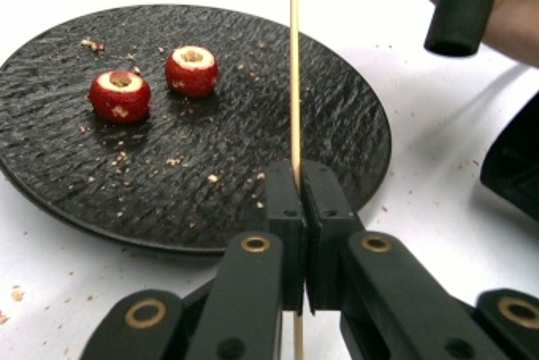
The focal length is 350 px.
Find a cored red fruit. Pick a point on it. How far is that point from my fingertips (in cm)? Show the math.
Where the fingertips would meet: at (289, 192), depth ≈ 11.4 cm
Cored red fruit: at (118, 94), depth ≈ 16.7 cm
Ahead = object depth − fingertip depth = 16.7 − 11.4 = 5.3 cm
Right of the fingertips ≈ -7.9 cm
Down from the fingertips ≈ -4.4 cm
Straight-line distance = √(ahead² + right² + down²) = √(5.3² + (-7.9)² + (-4.4)²) = 10.5 cm
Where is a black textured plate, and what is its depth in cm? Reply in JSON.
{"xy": [116, 178], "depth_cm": 14.9}
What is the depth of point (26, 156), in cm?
14.0
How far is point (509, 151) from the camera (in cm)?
19.3
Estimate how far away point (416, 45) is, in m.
0.34
